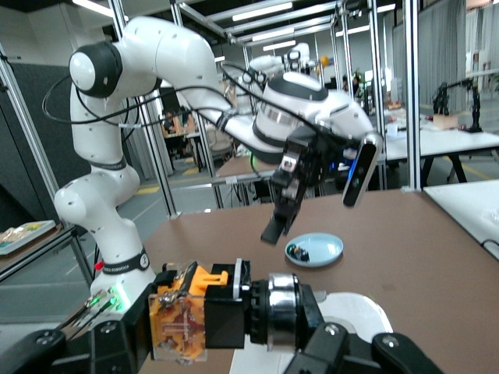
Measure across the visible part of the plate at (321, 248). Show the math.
Real span: about 18.1 cm
Edge pixels: (284, 250), (342, 250)
Span in pixels = 342 - 284 = 58 px
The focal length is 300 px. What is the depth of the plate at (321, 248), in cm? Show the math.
Distance = focal length * real span / span in pixels = 300 * 18.1 / 58 = 93.6 cm
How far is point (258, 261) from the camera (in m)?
0.987
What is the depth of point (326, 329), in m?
0.111
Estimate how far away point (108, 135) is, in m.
0.696
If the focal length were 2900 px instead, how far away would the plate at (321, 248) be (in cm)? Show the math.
Distance = focal length * real span / span in pixels = 2900 * 18.1 / 58 = 905.0 cm
